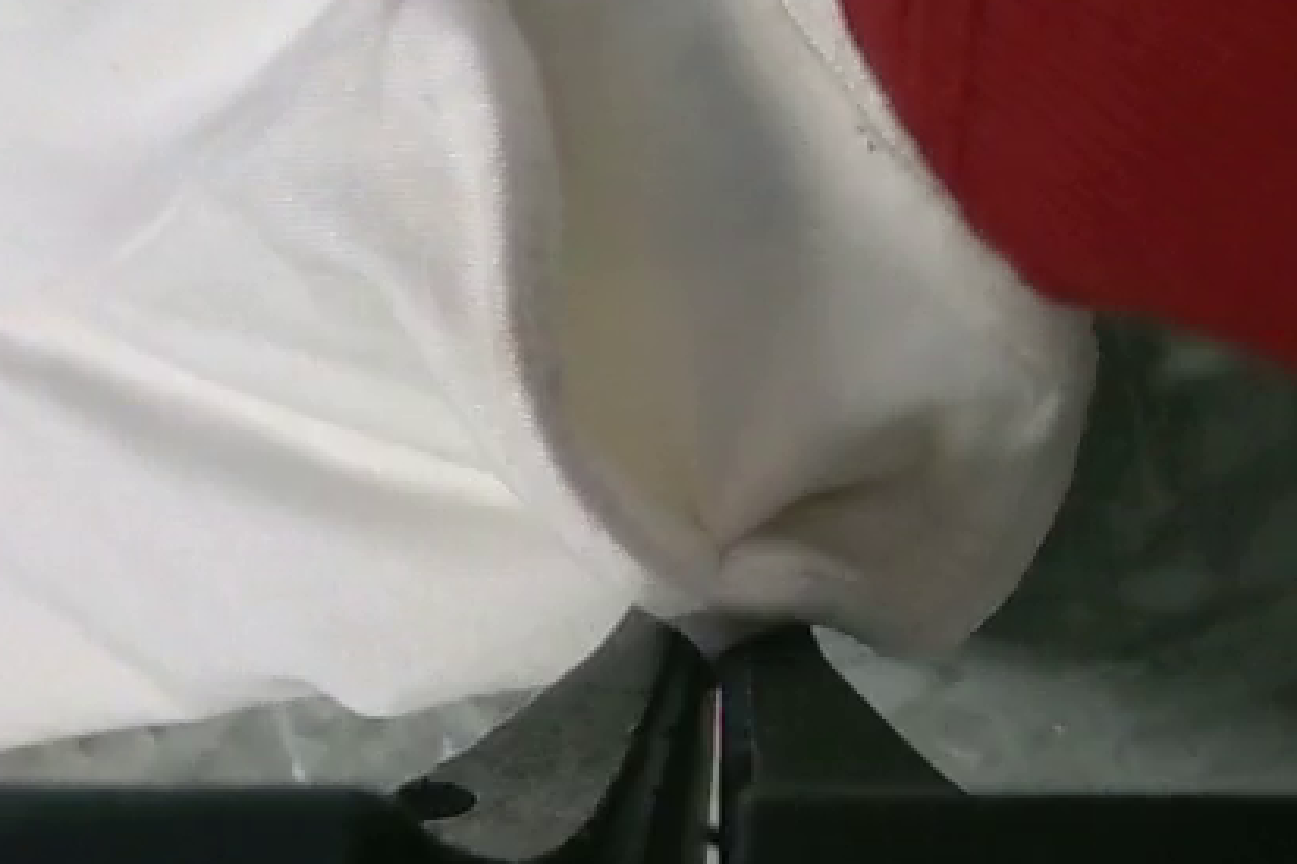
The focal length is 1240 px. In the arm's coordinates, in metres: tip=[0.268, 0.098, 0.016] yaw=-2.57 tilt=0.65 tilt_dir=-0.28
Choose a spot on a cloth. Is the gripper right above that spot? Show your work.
Cloth: pixel (350, 240)
Spot straight below the gripper: (744, 559)
Error right in the picture ≈ -0.044 m
Error up in the picture ≈ 0.039 m
Picture right, in the arm's axes = (cos(yaw), sin(yaw)) = (cos(-2.57), sin(-2.57)) = (-0.841, -0.541)
Picture up, in the arm's axes = (-sin(yaw), cos(yaw)) = (0.541, -0.841)
Move = error right × picture right + error up × picture up = -0.044 × (-0.841, -0.541) + 0.039 × (0.541, -0.841) = (0.058, -0.009) m
New position = tip + move = (0.268, 0.098) + (0.058, -0.009) = (0.326, 0.089) m
Length of the move = √(0.058² + (-0.009)²) = 0.059 m
Lined up (within 0.02 m)? 0.059 ≥ 0.02, so no
